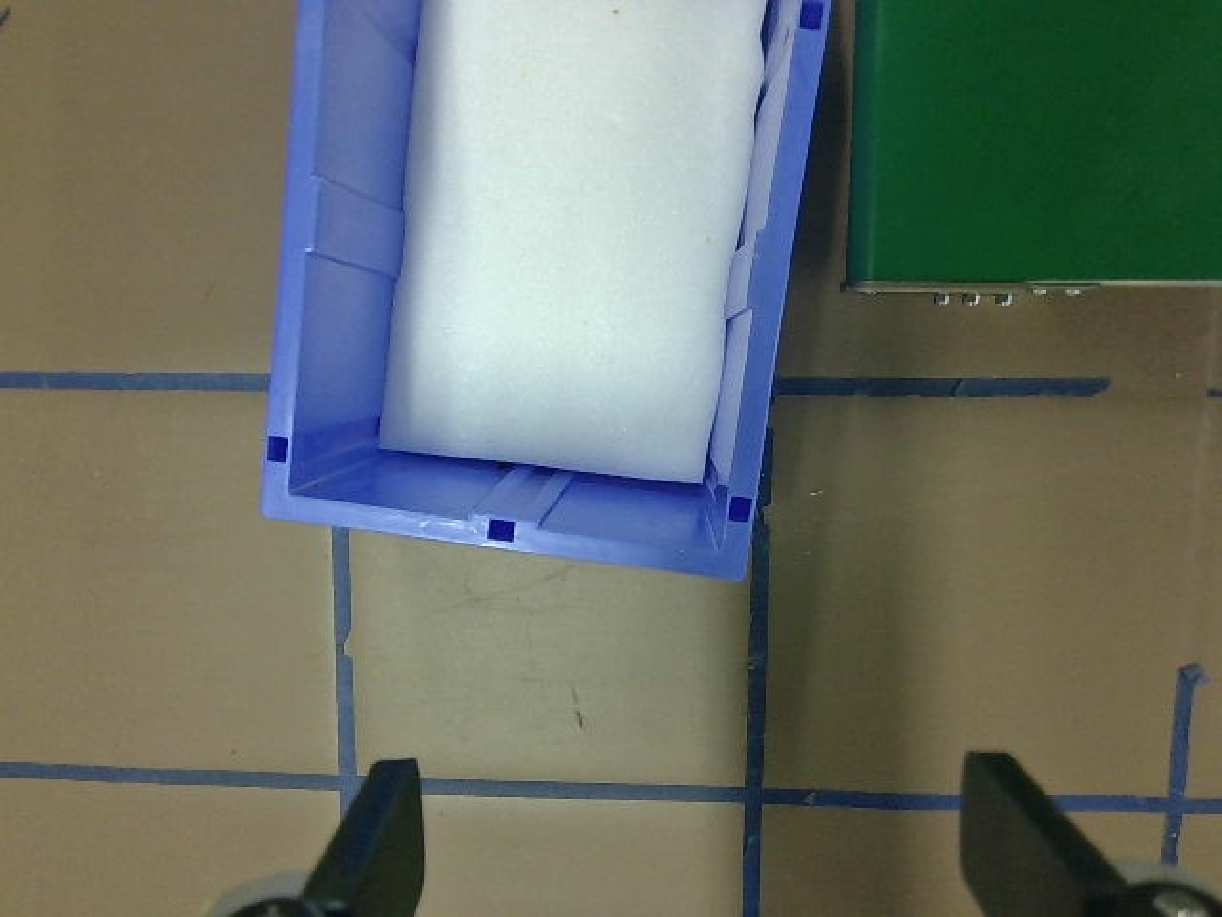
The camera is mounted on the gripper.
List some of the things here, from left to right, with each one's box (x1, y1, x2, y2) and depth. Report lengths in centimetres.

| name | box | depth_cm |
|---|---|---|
| blue plastic bin | [263, 0, 831, 579] | 38.0 |
| white foam block | [380, 0, 764, 481] | 44.0 |

